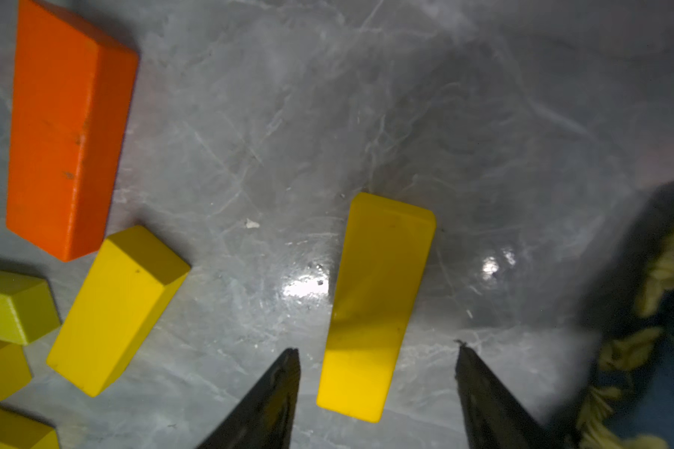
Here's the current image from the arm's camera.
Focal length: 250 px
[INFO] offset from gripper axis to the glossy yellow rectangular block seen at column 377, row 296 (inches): 0.1 to the right, then 0.9 up
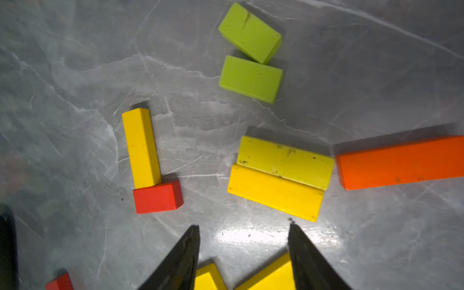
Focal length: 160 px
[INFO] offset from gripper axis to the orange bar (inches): 5.4 to the right, then 0.5 up
